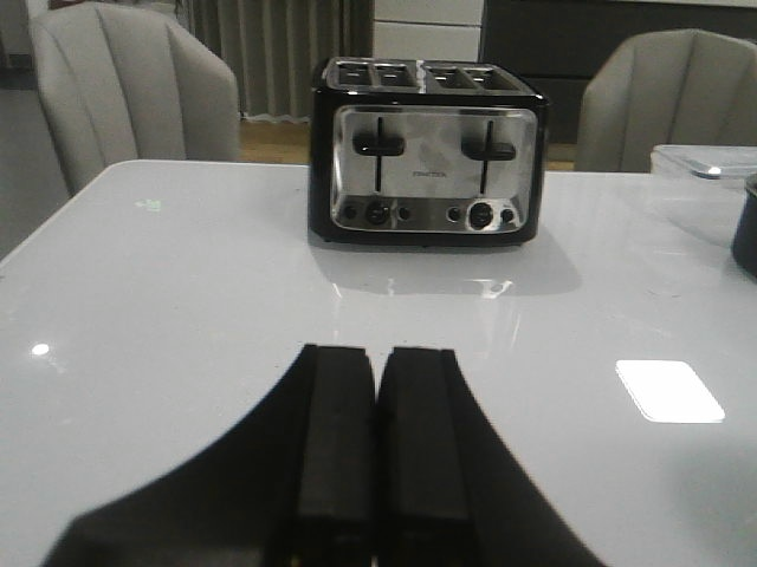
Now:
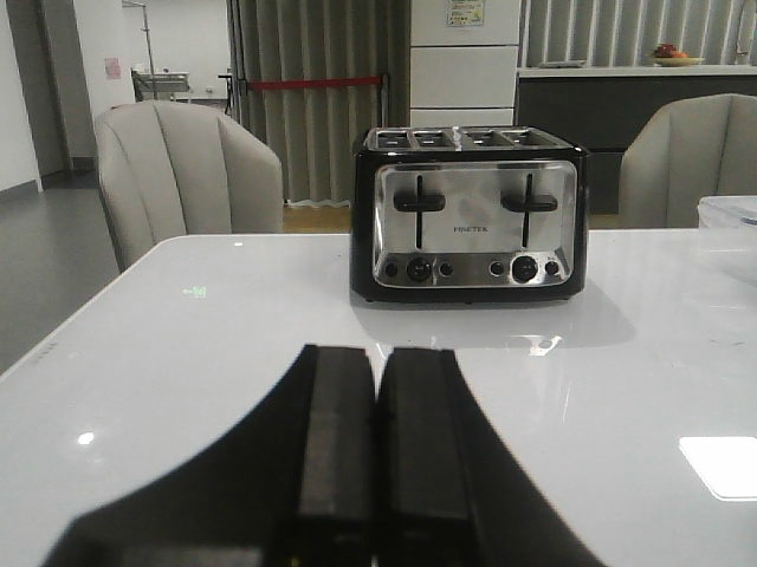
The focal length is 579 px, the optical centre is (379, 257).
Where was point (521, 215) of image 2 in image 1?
[479, 163]
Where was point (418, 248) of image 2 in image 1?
[377, 191]
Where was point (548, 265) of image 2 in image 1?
[503, 212]
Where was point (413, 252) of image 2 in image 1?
[372, 195]
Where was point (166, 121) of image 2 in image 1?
[110, 26]
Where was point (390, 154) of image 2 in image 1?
[351, 93]
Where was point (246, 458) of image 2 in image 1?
on the gripper
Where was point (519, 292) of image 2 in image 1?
[475, 238]
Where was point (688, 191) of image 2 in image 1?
[645, 128]
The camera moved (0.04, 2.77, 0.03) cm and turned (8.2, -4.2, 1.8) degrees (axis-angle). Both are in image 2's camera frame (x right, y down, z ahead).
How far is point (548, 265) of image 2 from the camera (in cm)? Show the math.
Match in image 1: (503, 212)
Lens distortion: small
With the camera's turn undone = (503, 212) rotated by (-8.2, 4.2, -1.8) degrees = (548, 290)
Parallax in y = 290 - 265 = 25 px
Pixels from centre = 290 - 257 = 33 px
Depth = (focal length * move down - pixels from centre * move ahead) / parallax = (579 * 2.77 - 33 * 0.03) / 25 = (1603.83 - 0.99) / 25 = 1602.84 / 25 = 64.1 cm
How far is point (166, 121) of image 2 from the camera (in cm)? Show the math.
Match in image 1: (110, 26)
Lens distortion: small
With the camera's turn undone = (110, 26) rotated by (-8.2, 4.2, -1.8) degrees = (165, 130)
Parallax in y = 130 - 121 = 9 px, too small to triangulate
Depth by eye: about 152.9 cm
